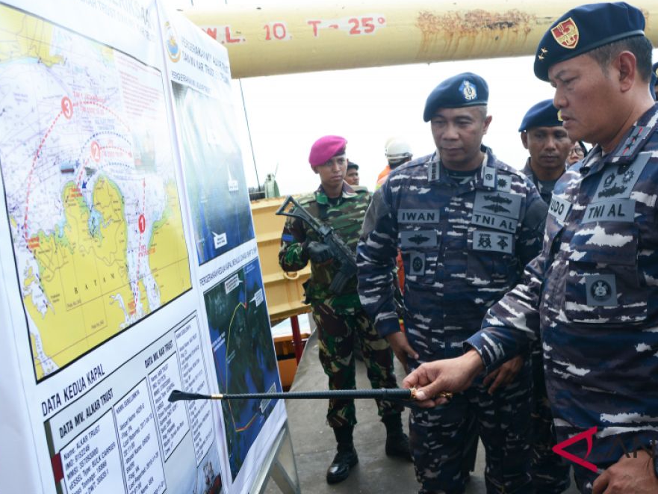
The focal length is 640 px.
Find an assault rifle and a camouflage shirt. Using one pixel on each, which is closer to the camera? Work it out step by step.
Assault rifle: at (327, 241), depth: about 303.6 cm
Camouflage shirt: at (650, 300), depth: about 141.5 cm
Depths: 141.5 < 303.6
Answer: camouflage shirt
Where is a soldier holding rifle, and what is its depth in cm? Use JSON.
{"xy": [338, 297], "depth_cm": 303.8}
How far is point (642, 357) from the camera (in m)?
1.439
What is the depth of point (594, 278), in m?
1.470
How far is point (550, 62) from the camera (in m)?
1.576
